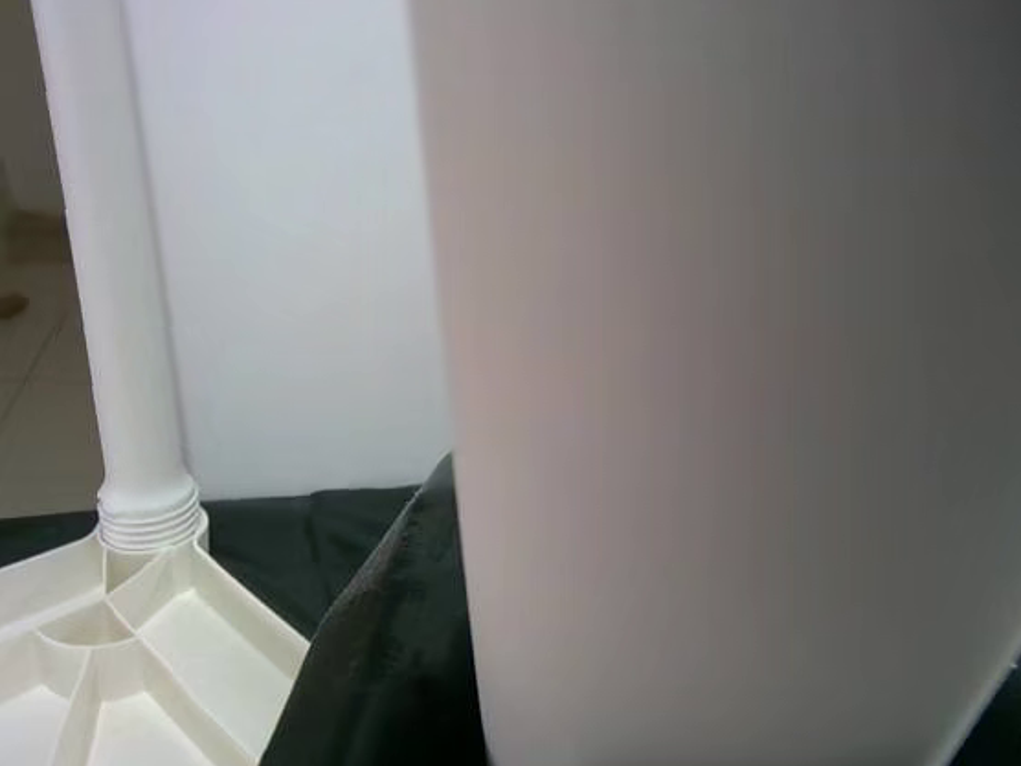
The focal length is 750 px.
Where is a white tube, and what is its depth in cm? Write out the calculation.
Location: (149, 511)
Edges: (76, 264), (158, 254)
Size in pixels = √((158 - 76)² + (264 - 254)²) = 83 px
Real size ≈ 4.6 cm
Depth = focal length · real size / size in pixels = 750 · 4.6 / 83 = 41.6 cm
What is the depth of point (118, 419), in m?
0.428
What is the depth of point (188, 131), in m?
0.458
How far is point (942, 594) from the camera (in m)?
0.058
